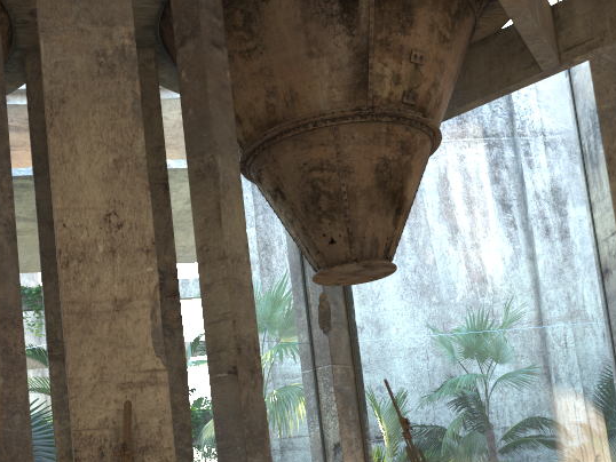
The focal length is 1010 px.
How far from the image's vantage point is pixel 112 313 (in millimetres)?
6252

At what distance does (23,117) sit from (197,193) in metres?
40.9

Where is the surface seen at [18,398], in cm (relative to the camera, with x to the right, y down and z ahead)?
(-220, 126, 746)

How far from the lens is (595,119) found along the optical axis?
44.7ft

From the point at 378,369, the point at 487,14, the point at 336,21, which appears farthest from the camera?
the point at 378,369

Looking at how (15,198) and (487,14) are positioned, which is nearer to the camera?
(487,14)

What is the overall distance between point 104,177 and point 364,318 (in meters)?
46.6

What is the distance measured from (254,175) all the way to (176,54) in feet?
5.80

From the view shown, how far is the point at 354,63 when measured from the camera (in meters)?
9.32

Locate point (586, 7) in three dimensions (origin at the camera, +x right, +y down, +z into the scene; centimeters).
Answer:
(278, -219, 1089)

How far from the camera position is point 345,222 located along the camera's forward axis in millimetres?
9533

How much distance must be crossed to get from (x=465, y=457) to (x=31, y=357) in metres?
21.1

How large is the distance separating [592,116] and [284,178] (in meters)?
5.65

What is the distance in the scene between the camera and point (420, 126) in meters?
9.75

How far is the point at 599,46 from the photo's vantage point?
10.7 meters

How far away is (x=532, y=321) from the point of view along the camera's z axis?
55257 millimetres

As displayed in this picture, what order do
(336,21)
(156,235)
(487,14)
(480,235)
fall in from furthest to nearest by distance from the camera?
(480,235) > (487,14) > (156,235) > (336,21)

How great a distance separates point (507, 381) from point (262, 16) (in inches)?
1792

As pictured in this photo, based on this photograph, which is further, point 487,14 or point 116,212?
point 487,14

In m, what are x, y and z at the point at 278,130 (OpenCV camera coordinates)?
(-0.28, -0.90, 9.48)

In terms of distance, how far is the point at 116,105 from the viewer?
21.9 feet

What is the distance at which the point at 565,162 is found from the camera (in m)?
57.7

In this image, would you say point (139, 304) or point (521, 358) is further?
point (521, 358)
